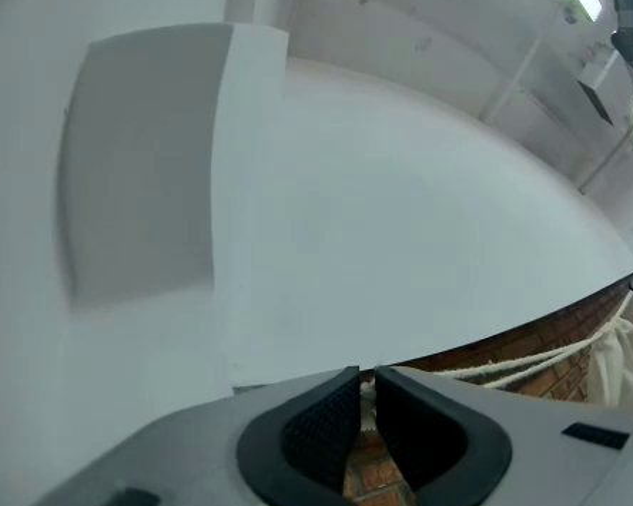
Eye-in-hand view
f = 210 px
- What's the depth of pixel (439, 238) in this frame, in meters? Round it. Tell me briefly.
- The z-distance from the camera to pixel (439, 238) is 0.34 meters.
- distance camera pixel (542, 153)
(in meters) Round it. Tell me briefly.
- Pixel (542, 153) appears at a camera distance of 1.54 meters.
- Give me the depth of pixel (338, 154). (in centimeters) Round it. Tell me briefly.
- The range from the camera to pixel (338, 154) is 44 centimeters.
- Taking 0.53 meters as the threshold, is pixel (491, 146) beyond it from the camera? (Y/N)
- Y
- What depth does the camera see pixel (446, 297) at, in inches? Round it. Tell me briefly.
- In this image, the depth of pixel (446, 297) is roughly 11 inches.
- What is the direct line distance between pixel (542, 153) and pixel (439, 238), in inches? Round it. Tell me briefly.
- The distance of pixel (542, 153) from pixel (439, 238) is about 115 inches.
